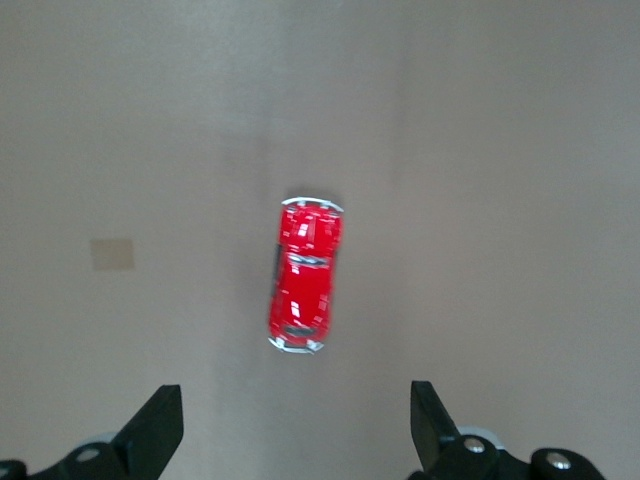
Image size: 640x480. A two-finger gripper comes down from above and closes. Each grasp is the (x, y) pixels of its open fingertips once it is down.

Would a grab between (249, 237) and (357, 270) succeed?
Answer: Yes

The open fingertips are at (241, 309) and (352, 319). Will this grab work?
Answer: Yes

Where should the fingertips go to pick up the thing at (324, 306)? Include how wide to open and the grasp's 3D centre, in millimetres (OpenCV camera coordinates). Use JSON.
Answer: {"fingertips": [[262, 273], [343, 282]], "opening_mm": 62, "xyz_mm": [-15, 25, 290]}

